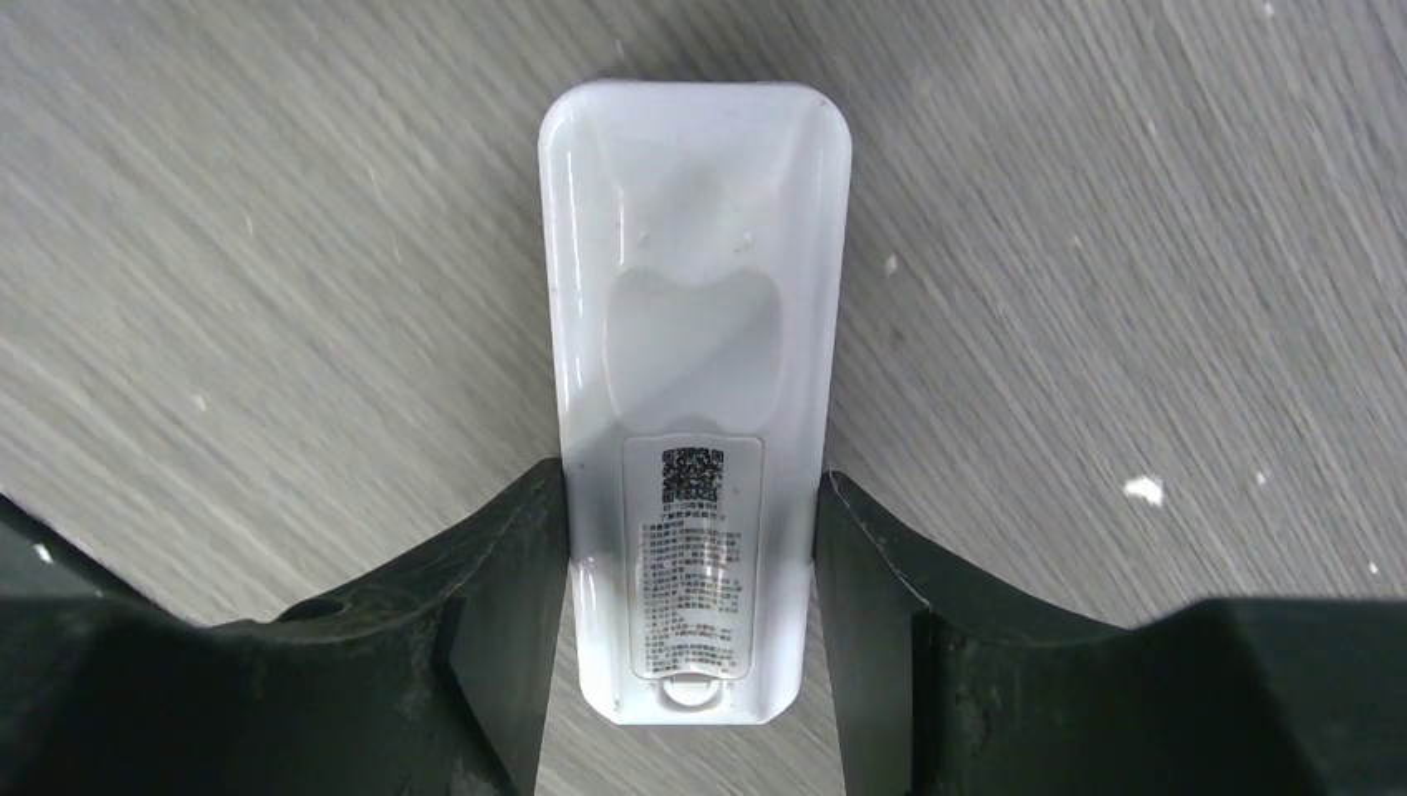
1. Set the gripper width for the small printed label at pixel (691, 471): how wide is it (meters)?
0.023 m
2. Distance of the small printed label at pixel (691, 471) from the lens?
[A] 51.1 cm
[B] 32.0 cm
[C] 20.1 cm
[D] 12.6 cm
D
